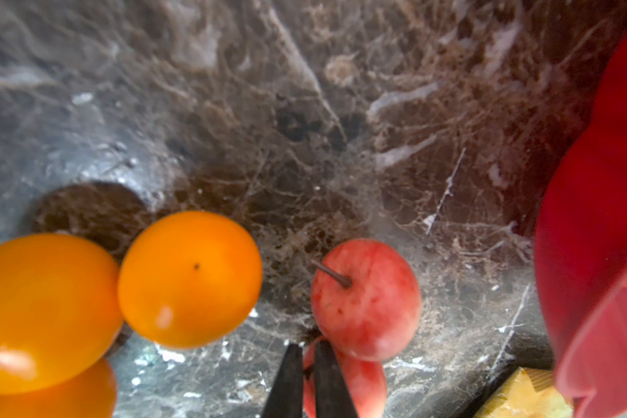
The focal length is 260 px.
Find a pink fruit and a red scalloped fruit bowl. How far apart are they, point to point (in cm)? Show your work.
Pink fruit: pixel (368, 315), depth ≈ 7.3 cm
Red scalloped fruit bowl: pixel (611, 227), depth ≈ 6.5 cm
Difference across the image ≈ 6.2 cm
Depth difference = 7.3 − 6.5 = 0.8 cm
Straight-line distance = √(difference across the image² + depth difference²) = √(6.2² + 0.8²) = 6.3 cm
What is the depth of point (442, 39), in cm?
7.6
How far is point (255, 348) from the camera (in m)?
0.112
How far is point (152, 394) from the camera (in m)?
0.108
